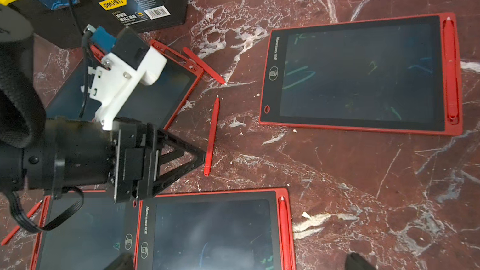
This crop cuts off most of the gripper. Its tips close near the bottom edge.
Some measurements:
range to the writing tablet located at (363, 75) from gripper tips: 272 mm.
the red stylus located at (216, 105) left/right of gripper: Left.
end effector advance needed to reach the red stylus located at (216, 105): 258 mm.
